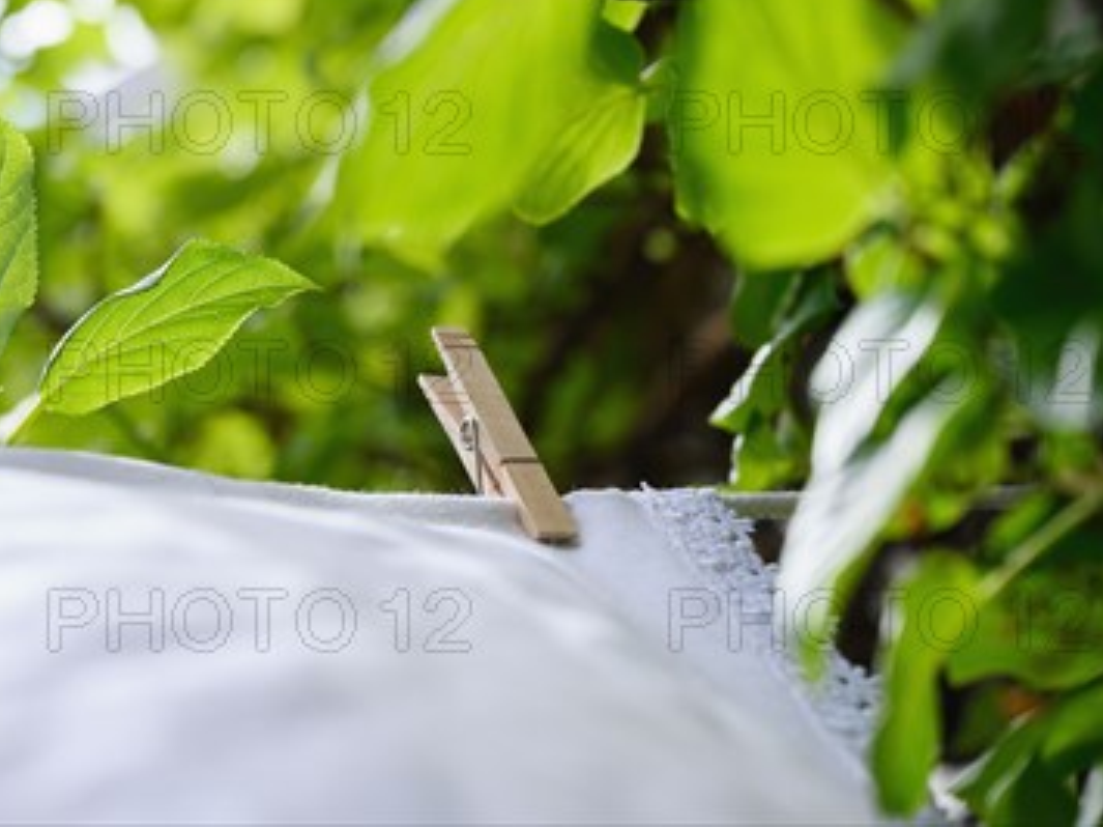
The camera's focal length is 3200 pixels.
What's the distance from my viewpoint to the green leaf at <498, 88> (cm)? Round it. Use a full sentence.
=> The green leaf at <498, 88> has a depth from the camera of 61 centimeters.
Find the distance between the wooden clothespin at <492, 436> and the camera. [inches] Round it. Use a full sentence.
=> In camera coordinates, the wooden clothespin at <492, 436> has a depth of 37 inches.
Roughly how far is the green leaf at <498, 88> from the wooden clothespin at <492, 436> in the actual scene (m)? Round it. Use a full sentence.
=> Taking depth into account, the green leaf at <498, 88> and the wooden clothespin at <492, 436> are 0.33 meters apart.
